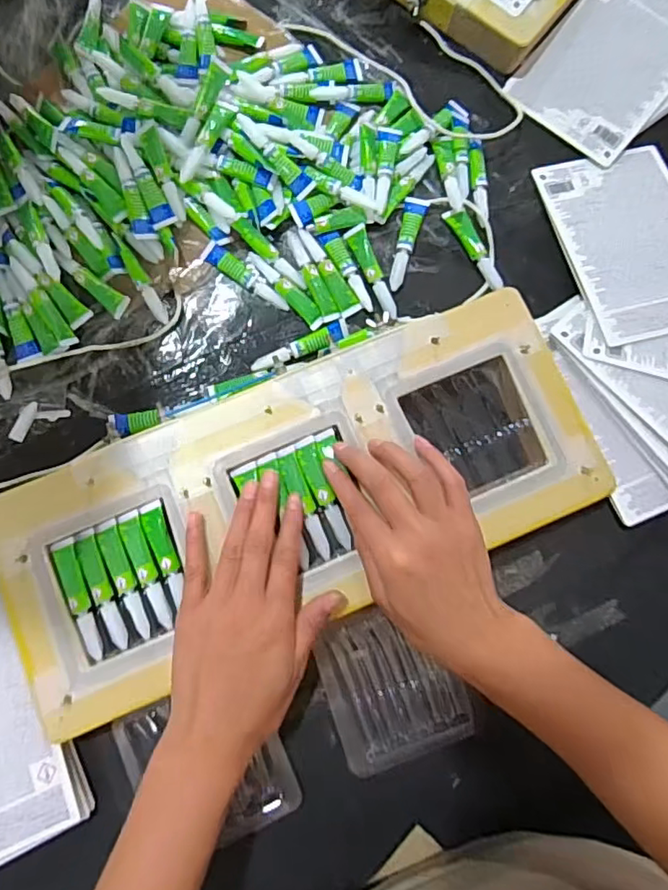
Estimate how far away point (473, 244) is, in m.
0.47
